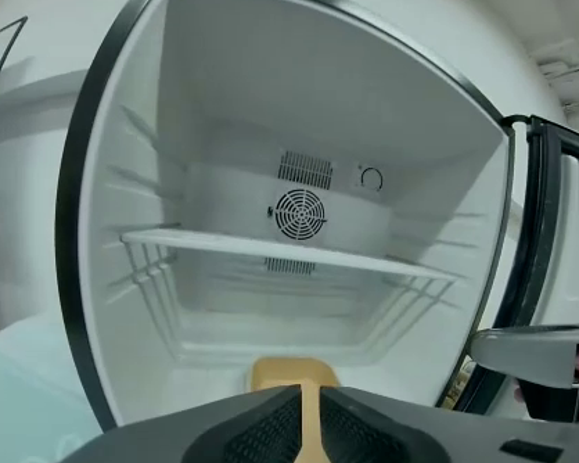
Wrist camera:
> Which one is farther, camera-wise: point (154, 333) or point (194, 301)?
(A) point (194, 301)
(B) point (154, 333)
(A) point (194, 301)
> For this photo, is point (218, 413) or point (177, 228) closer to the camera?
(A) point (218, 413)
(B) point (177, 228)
(A) point (218, 413)
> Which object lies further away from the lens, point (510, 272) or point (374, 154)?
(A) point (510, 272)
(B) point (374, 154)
(B) point (374, 154)
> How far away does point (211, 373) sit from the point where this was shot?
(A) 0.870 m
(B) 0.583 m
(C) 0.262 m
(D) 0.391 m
(C) 0.262 m
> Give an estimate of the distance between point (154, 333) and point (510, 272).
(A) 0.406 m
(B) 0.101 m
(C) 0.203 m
(A) 0.406 m
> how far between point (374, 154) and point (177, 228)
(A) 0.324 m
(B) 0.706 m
(A) 0.324 m
